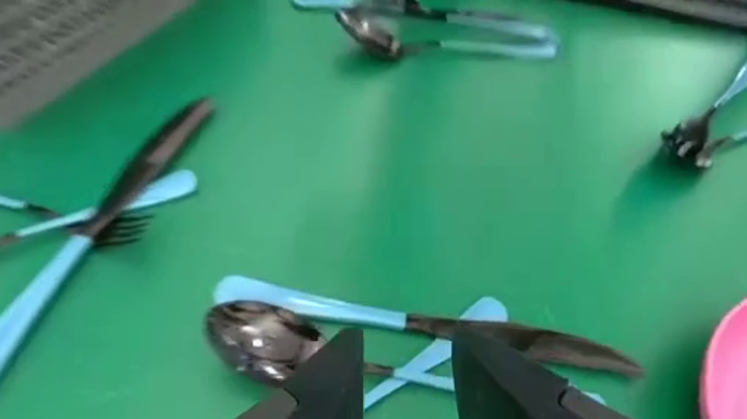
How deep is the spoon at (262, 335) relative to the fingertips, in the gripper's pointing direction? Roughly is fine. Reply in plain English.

Something like 10 cm.

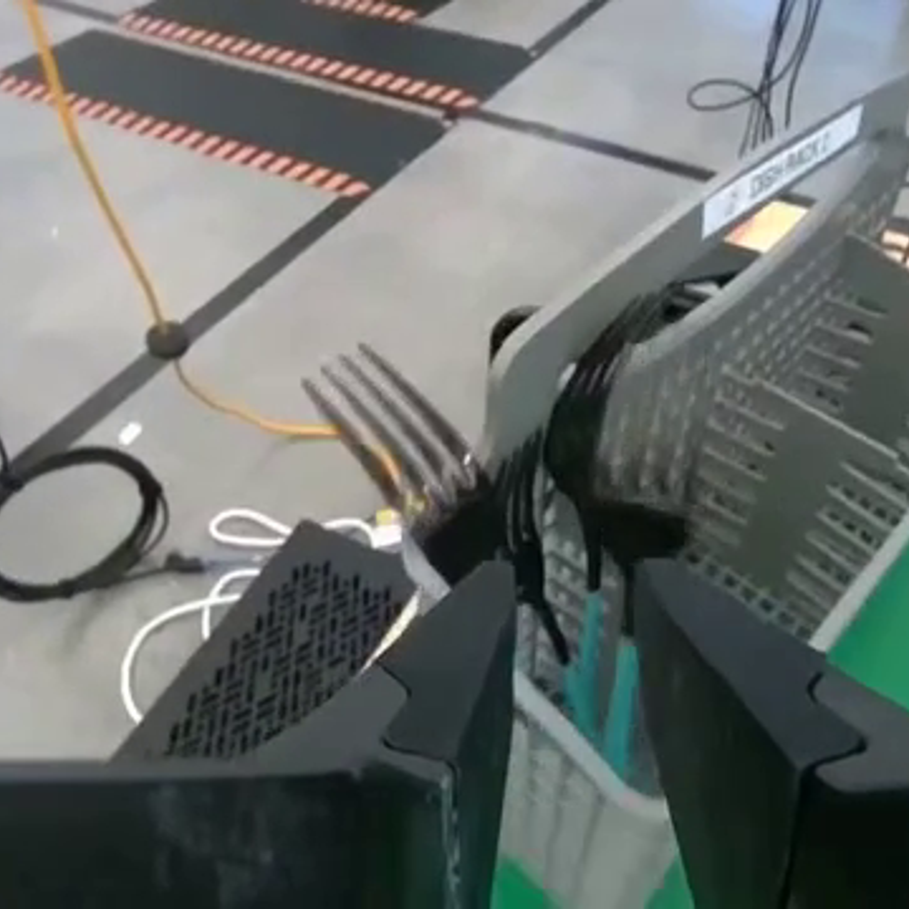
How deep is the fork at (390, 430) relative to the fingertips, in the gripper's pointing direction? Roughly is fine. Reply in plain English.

Something like 10 cm.

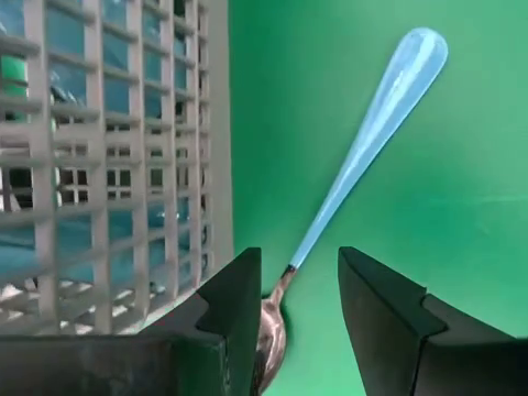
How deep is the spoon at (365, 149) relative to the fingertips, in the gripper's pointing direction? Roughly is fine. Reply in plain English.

Something like 3 cm.

